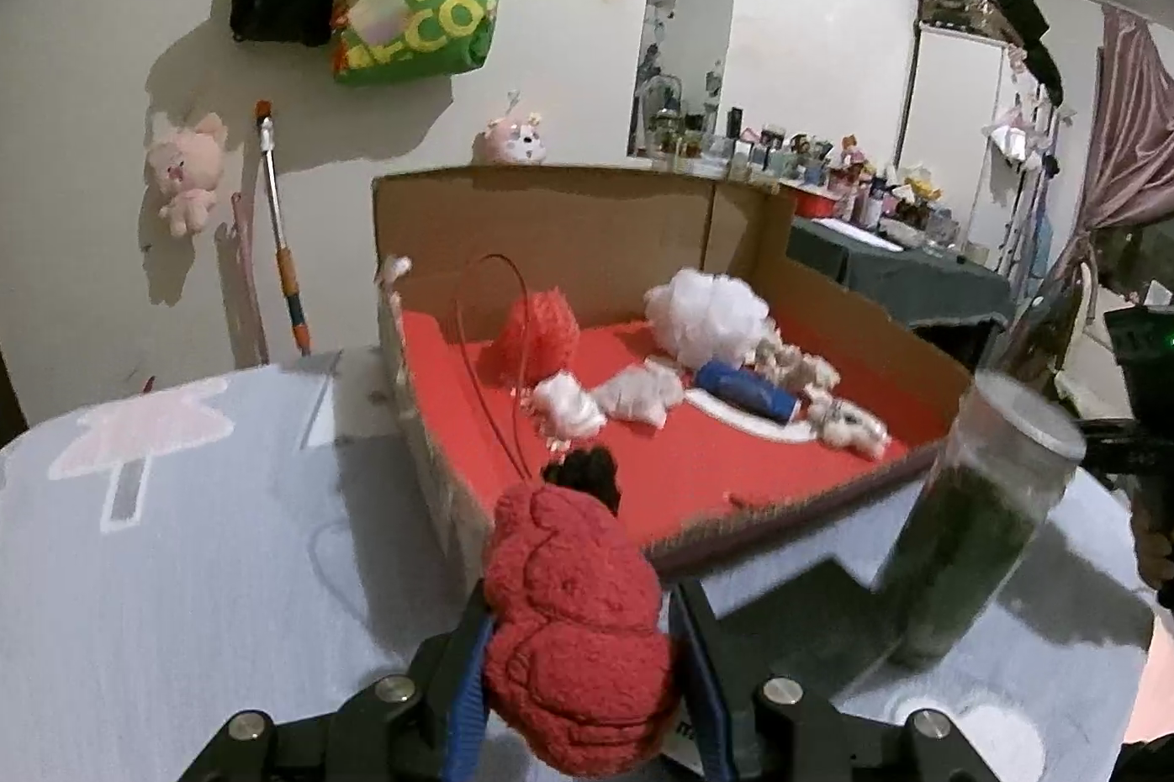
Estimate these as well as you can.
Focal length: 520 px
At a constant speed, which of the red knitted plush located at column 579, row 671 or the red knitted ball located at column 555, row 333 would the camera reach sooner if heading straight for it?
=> the red knitted plush
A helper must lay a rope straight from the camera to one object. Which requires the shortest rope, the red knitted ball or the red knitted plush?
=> the red knitted plush
